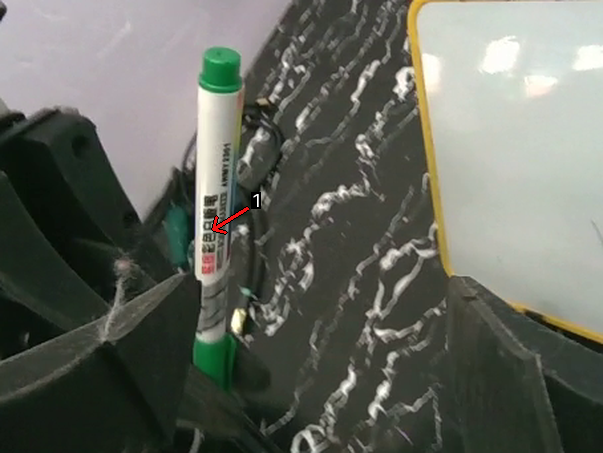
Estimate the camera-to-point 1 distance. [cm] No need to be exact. Roughly 16 cm
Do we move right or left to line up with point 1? Left
